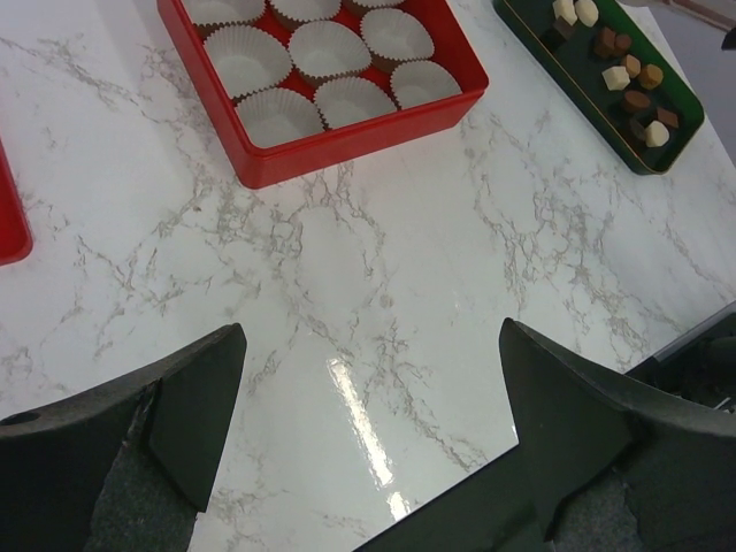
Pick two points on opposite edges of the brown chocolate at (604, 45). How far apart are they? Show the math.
True span ≈ 4.0 cm
Edge pixels: (601, 58), (609, 28)
Apparent span = sqrt((609 - 601)^2 + (58 - 28)^2) = 31 px
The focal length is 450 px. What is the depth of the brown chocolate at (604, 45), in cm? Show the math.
Depth = focal length * true span / apparent span = 450 * 4.0 / 31 = 58.1 cm
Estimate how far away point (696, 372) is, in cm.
49.6
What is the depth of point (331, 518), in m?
0.344
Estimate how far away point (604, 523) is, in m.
0.082
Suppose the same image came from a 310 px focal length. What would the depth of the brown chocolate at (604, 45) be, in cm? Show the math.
Depth = focal length * true span / apparent span = 310 * 4.0 / 31 = 40.0 cm
